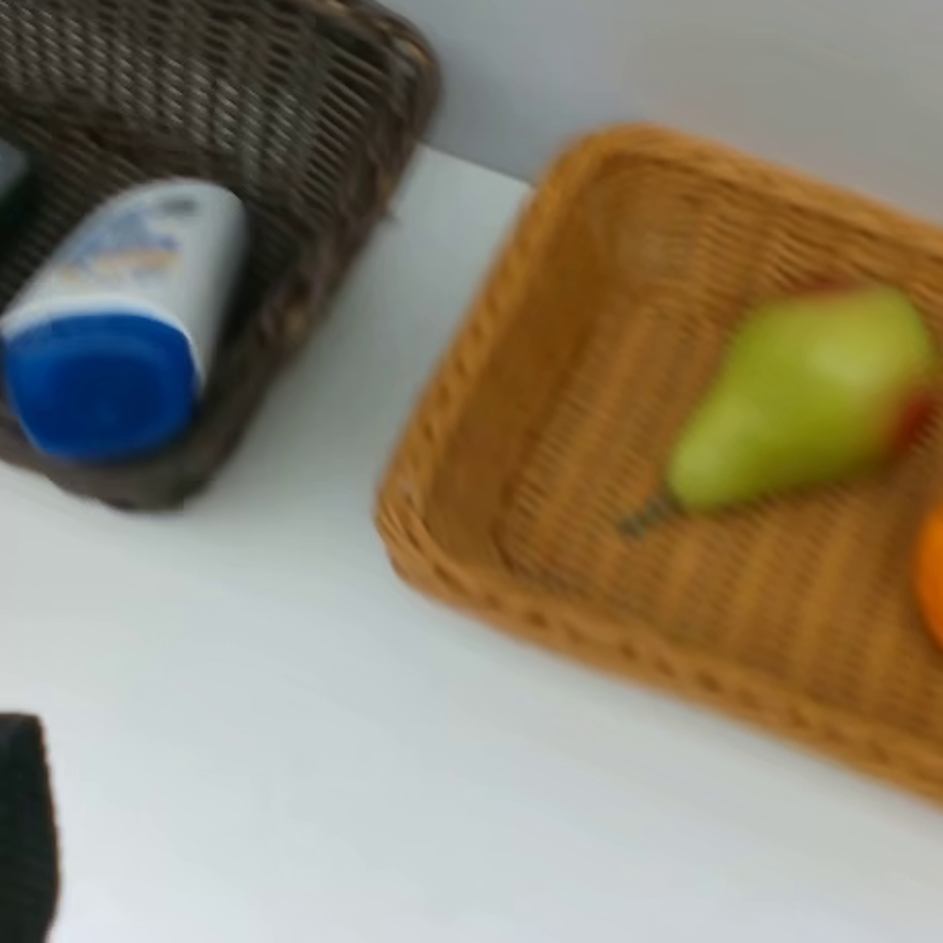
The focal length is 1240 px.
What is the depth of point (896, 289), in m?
0.403
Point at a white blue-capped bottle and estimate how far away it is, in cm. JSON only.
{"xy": [124, 322], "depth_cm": 33.8}
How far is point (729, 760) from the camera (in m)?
0.415
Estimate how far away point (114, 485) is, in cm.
33.7
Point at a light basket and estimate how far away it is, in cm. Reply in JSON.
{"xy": [475, 409], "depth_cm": 39.4}
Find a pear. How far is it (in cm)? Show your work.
Location: (803, 395)
Opposite edges: (751, 318), (793, 487)
Apparent size = sqrt((793 - 751)**2 + (487 - 318)**2) = 174 px
Physical size ~ 5.7 cm
Distance from the camera = focal length * physical size / apparent size = 1240 * 5.7 / 174 = 40.6 cm
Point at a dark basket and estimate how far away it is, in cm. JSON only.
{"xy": [351, 120], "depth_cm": 42.8}
